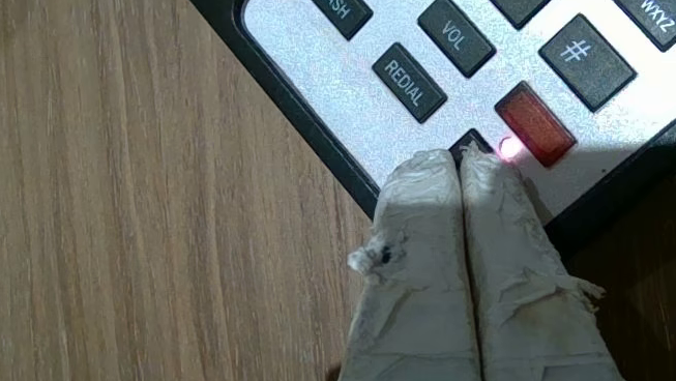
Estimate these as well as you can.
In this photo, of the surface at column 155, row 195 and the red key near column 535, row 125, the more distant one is the surface at column 155, row 195.
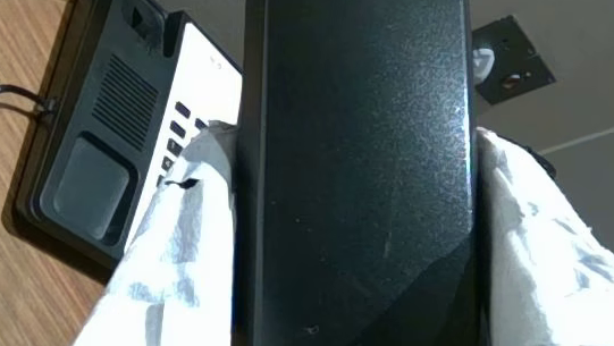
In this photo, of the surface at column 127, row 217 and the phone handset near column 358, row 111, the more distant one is the surface at column 127, row 217.
